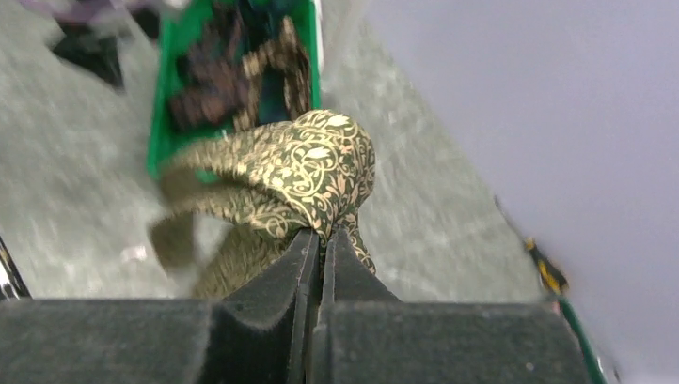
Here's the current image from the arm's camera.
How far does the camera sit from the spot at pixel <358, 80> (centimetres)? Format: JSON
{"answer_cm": 77.1}

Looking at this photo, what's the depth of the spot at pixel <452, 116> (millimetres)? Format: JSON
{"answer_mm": 779}

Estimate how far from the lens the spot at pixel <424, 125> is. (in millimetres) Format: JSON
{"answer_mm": 783}

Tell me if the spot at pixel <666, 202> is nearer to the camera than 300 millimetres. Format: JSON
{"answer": false}

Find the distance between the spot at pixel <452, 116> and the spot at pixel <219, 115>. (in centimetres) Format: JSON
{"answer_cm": 43.2}

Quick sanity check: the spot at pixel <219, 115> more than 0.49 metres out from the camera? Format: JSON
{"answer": true}

